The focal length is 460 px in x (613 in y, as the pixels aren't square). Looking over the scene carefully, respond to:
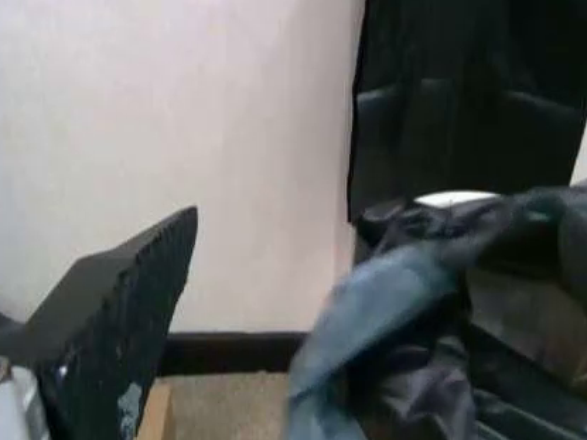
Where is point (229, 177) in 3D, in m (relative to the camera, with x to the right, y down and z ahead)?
(-0.073, -0.038, 0.561)

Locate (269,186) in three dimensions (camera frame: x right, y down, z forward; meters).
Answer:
(-0.026, -0.031, 0.568)

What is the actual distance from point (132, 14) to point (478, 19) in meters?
0.372

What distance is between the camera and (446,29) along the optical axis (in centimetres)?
48.8

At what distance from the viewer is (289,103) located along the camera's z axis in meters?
0.538

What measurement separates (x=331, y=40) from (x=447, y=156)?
18.1 cm

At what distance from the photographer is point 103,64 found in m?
0.510

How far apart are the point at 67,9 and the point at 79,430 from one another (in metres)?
0.490

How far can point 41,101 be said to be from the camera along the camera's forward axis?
518 millimetres

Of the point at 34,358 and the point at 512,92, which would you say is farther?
the point at 512,92

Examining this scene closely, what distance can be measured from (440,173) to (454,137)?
0.038 metres

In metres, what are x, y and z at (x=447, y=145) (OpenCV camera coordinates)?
(0.193, -0.070, 0.553)

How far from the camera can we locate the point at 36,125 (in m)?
0.525

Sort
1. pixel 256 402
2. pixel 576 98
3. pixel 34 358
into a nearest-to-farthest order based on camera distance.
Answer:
pixel 34 358
pixel 576 98
pixel 256 402

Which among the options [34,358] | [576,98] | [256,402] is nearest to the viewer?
[34,358]

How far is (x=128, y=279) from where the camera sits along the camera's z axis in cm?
9.4

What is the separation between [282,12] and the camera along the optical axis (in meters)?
0.504

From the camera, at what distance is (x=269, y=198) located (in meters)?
0.574

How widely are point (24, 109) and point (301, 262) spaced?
0.336 metres

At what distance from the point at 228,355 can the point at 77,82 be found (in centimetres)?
31.1

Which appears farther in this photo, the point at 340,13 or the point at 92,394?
the point at 340,13

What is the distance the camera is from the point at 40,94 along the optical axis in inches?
20.26
